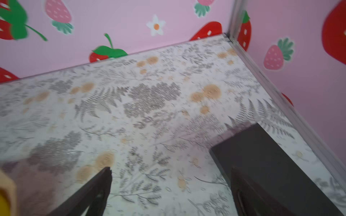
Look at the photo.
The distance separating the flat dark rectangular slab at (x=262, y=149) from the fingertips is 18 cm.
